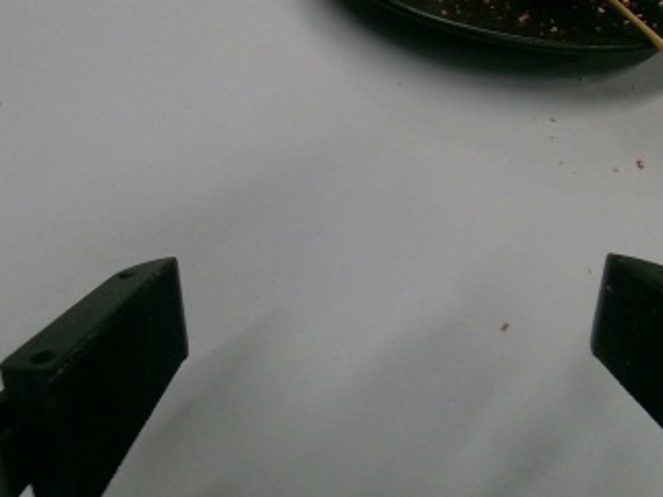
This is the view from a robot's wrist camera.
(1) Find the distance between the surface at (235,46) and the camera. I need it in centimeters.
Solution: 19.1 centimeters.
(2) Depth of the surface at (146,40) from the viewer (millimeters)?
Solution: 191 millimeters.
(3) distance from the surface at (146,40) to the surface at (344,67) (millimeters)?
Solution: 85 millimeters.
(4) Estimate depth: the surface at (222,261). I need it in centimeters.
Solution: 13.3 centimeters.
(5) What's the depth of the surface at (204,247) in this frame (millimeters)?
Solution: 136 millimeters.
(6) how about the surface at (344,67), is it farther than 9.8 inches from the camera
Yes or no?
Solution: No.
